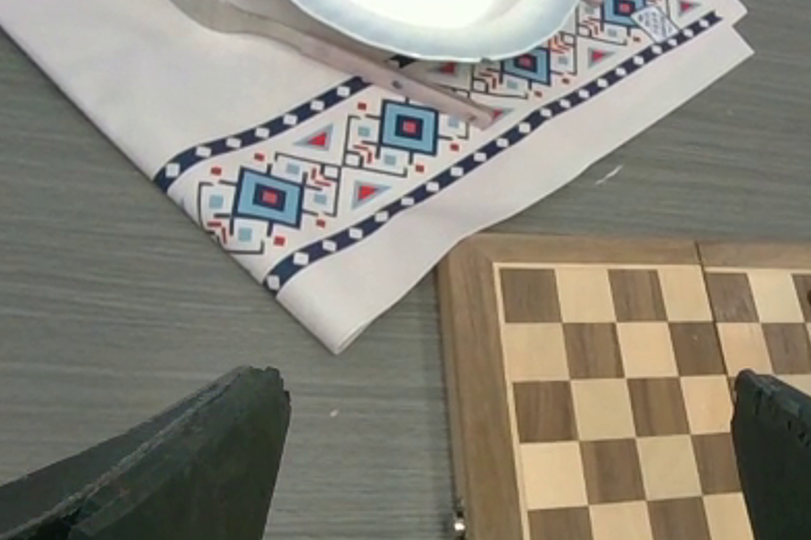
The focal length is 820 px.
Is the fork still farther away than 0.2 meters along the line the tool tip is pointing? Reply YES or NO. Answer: YES
